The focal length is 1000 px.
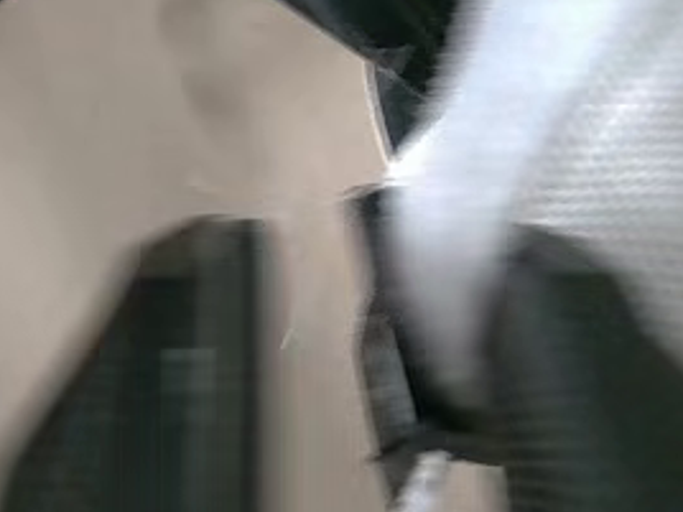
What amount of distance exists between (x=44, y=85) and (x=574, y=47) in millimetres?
141

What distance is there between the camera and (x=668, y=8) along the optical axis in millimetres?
97

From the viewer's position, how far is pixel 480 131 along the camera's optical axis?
102 mm

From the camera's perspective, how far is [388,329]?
0.10 meters

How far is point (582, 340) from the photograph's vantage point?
7.8cm

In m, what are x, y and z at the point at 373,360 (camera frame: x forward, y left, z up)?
(0.100, -0.003, -0.010)

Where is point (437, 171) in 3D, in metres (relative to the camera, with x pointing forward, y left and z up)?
(0.102, -0.009, 0.009)

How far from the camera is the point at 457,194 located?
10.0cm

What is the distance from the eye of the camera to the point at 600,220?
9.8cm

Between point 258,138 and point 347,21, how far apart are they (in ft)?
0.21

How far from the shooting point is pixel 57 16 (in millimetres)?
211

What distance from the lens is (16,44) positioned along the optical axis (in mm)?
214

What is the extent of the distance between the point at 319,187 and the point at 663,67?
89 mm

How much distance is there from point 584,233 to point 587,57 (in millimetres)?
17

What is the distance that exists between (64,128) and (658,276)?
0.465 ft

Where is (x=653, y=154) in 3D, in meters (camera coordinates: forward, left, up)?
(0.098, -0.030, 0.010)

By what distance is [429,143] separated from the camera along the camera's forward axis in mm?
105
